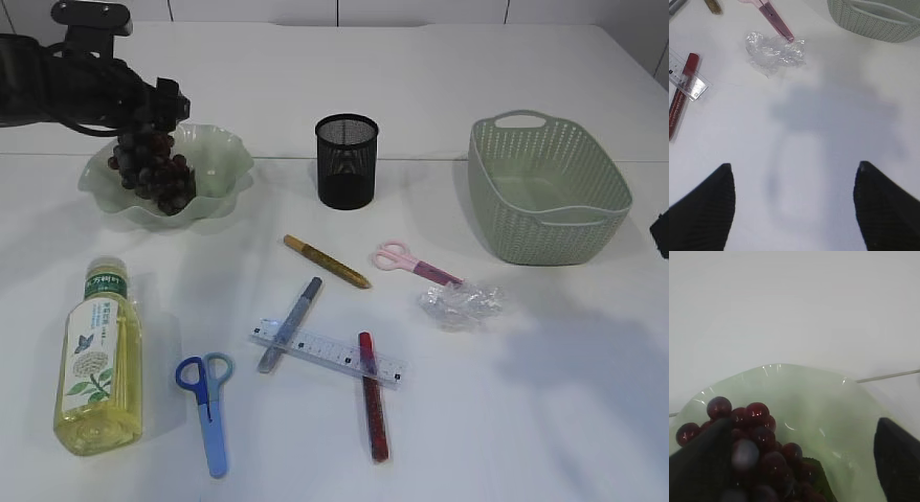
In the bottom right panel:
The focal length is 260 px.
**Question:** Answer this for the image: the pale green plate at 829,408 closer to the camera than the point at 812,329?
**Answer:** Yep.

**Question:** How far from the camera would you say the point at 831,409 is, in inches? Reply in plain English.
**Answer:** The point at 831,409 appears at a camera distance of 10.1 inches.

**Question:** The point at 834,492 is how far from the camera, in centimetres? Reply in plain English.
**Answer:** Along the camera's viewing axis, the point at 834,492 is 22.5 centimetres out.

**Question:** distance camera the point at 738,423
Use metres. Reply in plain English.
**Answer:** In camera coordinates, the point at 738,423 has a depth of 0.178 metres.

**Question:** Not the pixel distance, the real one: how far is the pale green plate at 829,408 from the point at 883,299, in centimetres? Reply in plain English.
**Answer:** The distance of the pale green plate at 829,408 from the point at 883,299 is about 21.3 centimetres.

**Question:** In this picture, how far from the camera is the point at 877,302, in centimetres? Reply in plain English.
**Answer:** Seen from the camera, the point at 877,302 lies at a depth of 37.5 centimetres.

